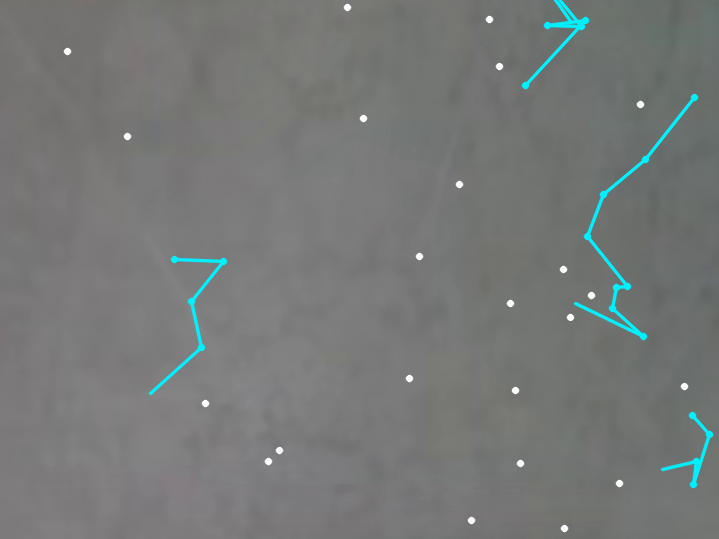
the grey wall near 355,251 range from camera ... 19 in
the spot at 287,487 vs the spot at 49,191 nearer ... The spot at 49,191
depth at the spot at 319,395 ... 20 in
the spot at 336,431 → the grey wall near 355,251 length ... 4 in
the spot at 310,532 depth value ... 21 in
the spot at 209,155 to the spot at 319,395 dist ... 5 in
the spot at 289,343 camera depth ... 19 in
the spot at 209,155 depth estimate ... 18 in
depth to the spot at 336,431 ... 20 in
